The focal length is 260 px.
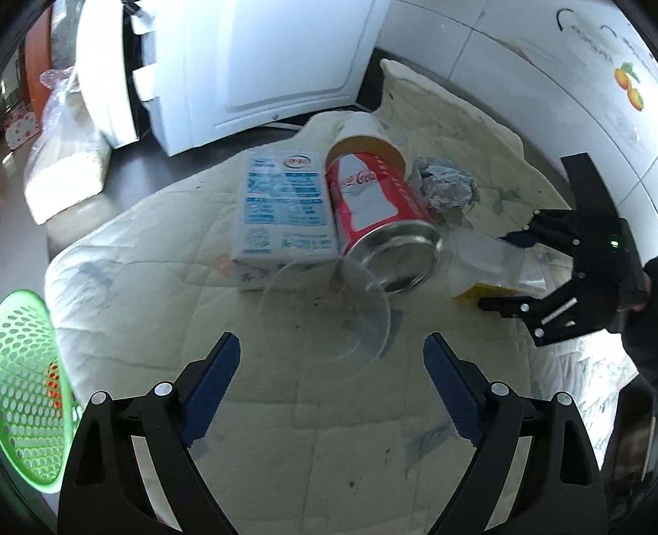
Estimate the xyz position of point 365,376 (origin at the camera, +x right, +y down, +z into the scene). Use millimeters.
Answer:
(24, 72, 159)

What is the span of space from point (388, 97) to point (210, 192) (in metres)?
0.301

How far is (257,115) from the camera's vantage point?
0.252 metres

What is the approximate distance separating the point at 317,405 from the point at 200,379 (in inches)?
3.62

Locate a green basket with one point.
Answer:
(24, 384)

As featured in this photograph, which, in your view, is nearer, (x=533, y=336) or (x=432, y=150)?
(x=533, y=336)

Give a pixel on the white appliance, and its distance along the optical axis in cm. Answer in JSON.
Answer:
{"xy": [266, 59], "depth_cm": 19.3}

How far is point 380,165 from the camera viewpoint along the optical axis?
0.566ft

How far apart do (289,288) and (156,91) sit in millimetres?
218

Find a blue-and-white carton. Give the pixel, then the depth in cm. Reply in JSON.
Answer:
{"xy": [283, 218], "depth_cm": 15.7}

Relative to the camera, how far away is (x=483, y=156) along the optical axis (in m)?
0.281

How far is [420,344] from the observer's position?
181mm

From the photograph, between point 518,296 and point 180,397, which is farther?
point 518,296

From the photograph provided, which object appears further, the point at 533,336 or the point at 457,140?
the point at 457,140

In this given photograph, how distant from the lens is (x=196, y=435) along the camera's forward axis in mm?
59

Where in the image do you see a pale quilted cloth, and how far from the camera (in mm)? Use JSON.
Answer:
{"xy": [329, 435], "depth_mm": 134}

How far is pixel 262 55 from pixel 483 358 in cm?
35.5

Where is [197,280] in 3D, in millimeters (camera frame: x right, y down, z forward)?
(-93, 9, 165)

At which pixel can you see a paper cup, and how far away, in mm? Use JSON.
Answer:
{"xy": [363, 138], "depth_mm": 194}

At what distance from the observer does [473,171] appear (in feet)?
1.013

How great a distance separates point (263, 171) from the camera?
17.7 cm

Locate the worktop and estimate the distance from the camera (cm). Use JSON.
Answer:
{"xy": [120, 184], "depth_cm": 19.5}

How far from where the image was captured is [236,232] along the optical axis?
0.476 feet
